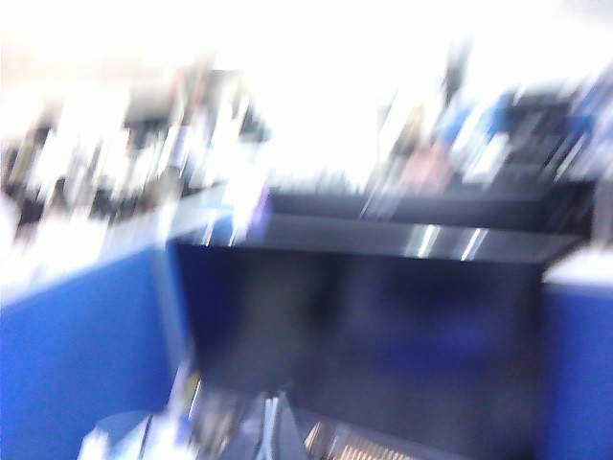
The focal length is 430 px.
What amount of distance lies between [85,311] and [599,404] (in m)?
0.923

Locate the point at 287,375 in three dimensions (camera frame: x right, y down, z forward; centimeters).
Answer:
(-4.2, 25.7, 76.5)

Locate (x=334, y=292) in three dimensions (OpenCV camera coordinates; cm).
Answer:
(3.5, 9.8, 66.7)

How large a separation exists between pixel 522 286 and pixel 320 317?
0.299m

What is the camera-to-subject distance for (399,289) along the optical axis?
0.618m

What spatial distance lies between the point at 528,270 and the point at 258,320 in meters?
0.434

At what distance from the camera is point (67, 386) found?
86.1 cm

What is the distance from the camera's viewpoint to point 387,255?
2.002 feet

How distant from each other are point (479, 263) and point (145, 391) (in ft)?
2.780

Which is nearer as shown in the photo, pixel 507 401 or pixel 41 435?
pixel 507 401

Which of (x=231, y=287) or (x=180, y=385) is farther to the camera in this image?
(x=180, y=385)

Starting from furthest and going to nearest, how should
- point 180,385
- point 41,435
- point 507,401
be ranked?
point 180,385 > point 41,435 > point 507,401

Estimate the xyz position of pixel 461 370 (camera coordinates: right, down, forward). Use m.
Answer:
(0.210, 0.200, 0.616)

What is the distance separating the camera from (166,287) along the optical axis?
1.046 meters

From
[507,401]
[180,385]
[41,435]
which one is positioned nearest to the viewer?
[507,401]

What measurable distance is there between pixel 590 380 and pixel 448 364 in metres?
0.241

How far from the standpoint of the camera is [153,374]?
1.054m

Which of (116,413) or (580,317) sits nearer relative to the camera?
(580,317)

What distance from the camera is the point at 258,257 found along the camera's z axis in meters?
0.712

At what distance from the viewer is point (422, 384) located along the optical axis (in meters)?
0.651

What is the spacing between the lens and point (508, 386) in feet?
1.945

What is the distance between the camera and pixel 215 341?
82.2cm

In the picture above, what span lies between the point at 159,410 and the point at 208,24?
6.380ft
